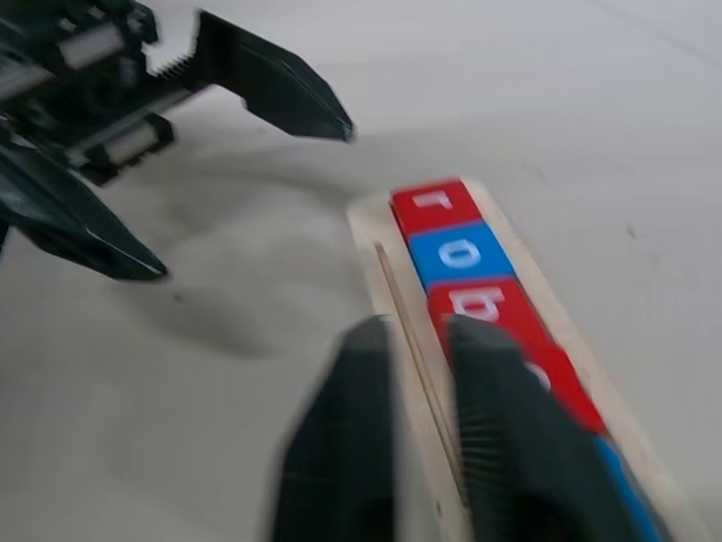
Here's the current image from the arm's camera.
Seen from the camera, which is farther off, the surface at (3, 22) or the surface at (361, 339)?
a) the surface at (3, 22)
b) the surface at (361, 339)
a
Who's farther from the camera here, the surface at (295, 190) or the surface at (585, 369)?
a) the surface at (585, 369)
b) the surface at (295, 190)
b
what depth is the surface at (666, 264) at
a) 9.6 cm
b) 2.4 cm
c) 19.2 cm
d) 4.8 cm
c
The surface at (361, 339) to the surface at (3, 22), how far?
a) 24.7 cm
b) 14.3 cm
b
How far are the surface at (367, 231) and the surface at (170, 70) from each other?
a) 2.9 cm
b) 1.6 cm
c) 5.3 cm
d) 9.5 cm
d
